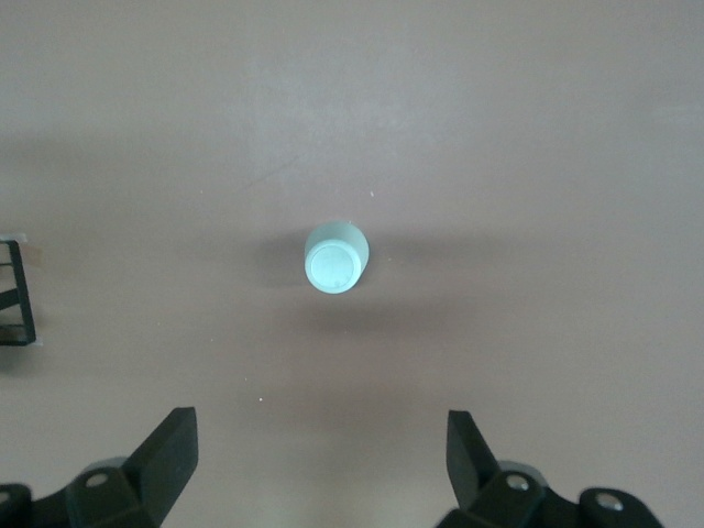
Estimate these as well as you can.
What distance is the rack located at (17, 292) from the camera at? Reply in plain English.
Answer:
The z-distance from the camera to the rack located at (17, 292) is 20.0 in.
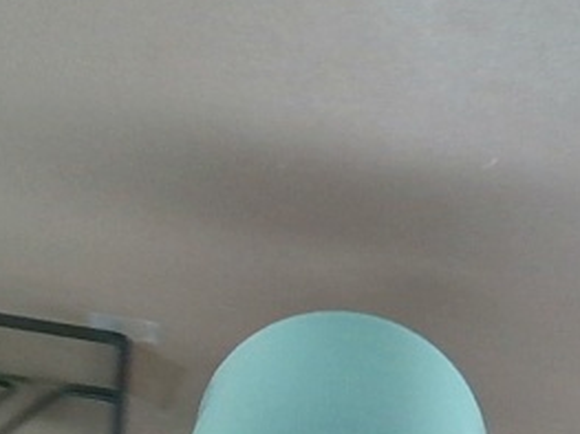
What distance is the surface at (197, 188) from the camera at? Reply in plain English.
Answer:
The z-distance from the camera to the surface at (197, 188) is 14.9 in.
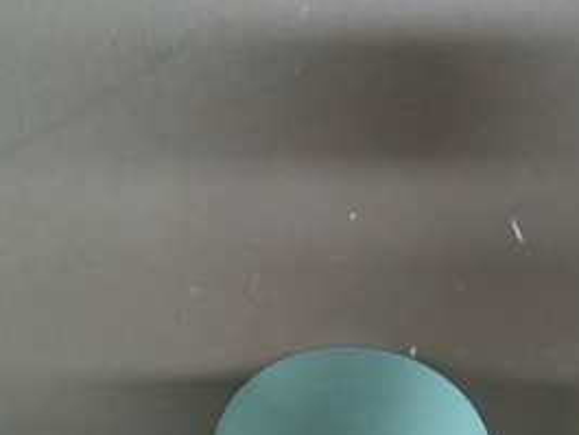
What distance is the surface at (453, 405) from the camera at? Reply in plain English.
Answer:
The z-distance from the camera to the surface at (453, 405) is 8.2 in.
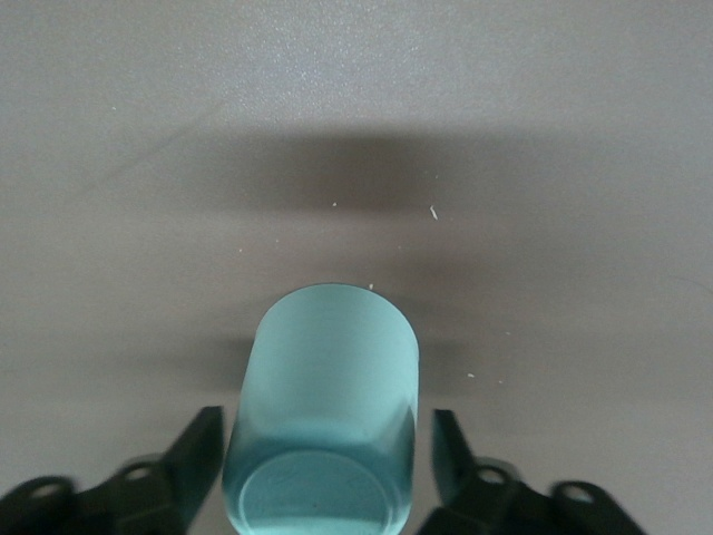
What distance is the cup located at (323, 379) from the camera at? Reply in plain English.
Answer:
The z-distance from the camera to the cup located at (323, 379) is 5.3 in.
